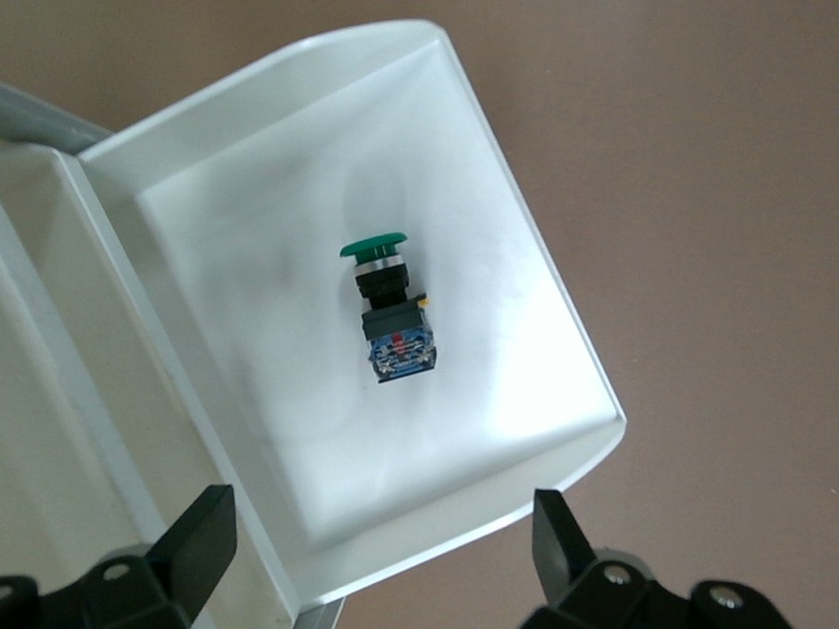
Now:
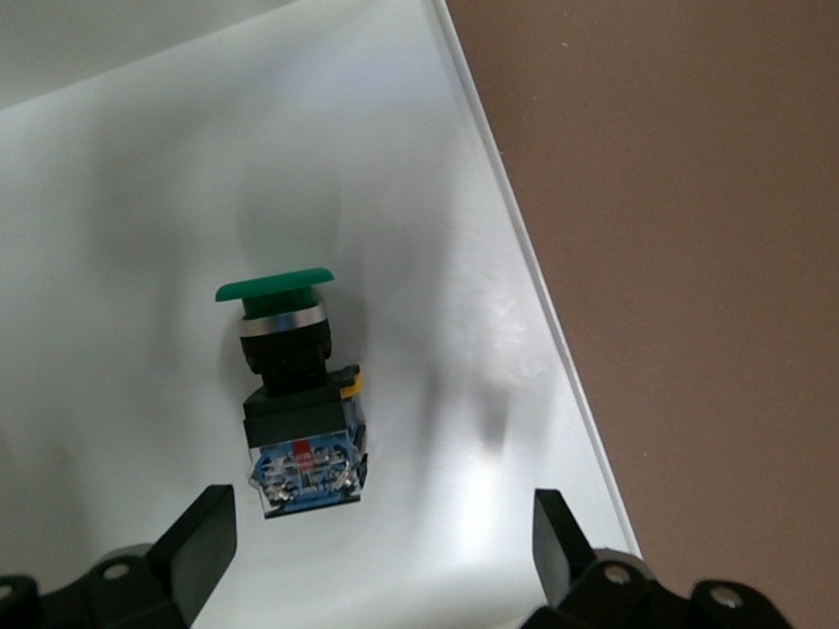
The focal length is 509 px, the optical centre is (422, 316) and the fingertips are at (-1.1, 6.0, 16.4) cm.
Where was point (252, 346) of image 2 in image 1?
[363, 280]
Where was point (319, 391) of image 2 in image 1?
[404, 304]
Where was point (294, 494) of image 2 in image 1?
[394, 367]
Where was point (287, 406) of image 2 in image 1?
[386, 314]
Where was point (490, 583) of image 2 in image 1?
[522, 426]
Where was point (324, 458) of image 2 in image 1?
[411, 343]
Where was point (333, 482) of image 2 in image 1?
[417, 358]
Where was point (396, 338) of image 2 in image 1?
[447, 274]
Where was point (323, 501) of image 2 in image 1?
[412, 370]
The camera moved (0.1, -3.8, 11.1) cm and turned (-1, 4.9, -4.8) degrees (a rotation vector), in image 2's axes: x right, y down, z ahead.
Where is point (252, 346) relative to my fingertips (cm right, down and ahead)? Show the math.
In image 1: (363, 280)
Lens distortion: small
With the camera's turn undone = (363, 280) rotated by (1, -4.9, 4.8) degrees = (322, 264)
Shift in y = 264 - 346 = -82 px
Pixels from centre = 264 - 316 = -52 px
Depth = (focal length * move down - pixels from centre * move ahead) / shift = (509 * (-3.8) - (-52) * 11.1) / (-82) = (-1934.2 - (-577.2)) / (-82) = -1357 / (-82) = 16.5 cm
Right of the camera = (x - centre x) * depth / focal length = (252 - 422) * 16.5 / 509 = -5.5 cm
Down from the camera = (y - centre y) * depth / focal length = (346 - 316) * 16.5 / 509 = 1.0 cm
Offset = (right, down, depth) - fingertips = (-5.5, 1.0, 16.5) - (-1.1, 6.0, 16.4) = (-4.4, -5.0, 0.1) cm
Would closing now pinch that exact spot? no
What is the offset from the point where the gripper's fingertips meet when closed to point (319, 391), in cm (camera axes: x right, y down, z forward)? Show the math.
In image 1: (404, 304)
Lens distortion: small
With the camera's turn undone = (404, 304) rotated by (1, -4.9, 4.8) degrees = (362, 292)
Shift in y = 292 - 391 = -99 px
Pixels from centre = 292 - 316 = -24 px
Depth = (focal length * move down - pixels from centre * move ahead) / shift = (509 * (-3.8) - (-24) * 11.1) / (-99) = (-1934.2 - (-266.4)) / (-99) = -1667.8 / (-99) = 16.8 cm
Right of the camera = (x - centre x) * depth / focal length = (319 - 422) * 16.8 / 509 = -3.4 cm
Down from the camera = (y - centre y) * depth / focal length = (391 - 316) * 16.8 / 509 = 2.5 cm
Offset = (right, down, depth) - fingertips = (-3.4, 2.5, 16.8) - (-1.1, 6.0, 16.4) = (-2.3, -3.5, 0.4) cm
Would closing now pinch that exact spot? no
